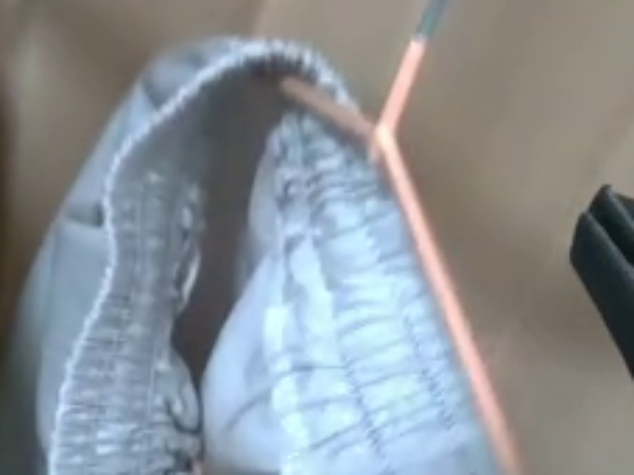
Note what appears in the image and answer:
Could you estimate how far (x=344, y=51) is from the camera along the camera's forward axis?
41.4 centimetres

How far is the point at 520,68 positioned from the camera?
1.313ft

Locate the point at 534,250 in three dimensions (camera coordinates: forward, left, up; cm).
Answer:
(44.6, -10.1, -0.7)

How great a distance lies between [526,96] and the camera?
406mm

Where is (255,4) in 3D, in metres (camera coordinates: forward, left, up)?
(0.412, 0.029, 0.105)

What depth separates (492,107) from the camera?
0.41m

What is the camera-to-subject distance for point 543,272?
45.2cm

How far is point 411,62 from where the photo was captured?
411 mm

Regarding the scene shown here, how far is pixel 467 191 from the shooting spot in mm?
438

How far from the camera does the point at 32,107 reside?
1.557 feet

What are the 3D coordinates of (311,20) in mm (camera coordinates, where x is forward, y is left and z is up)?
(410, 4, 96)

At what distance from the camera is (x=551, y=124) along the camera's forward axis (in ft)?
1.34
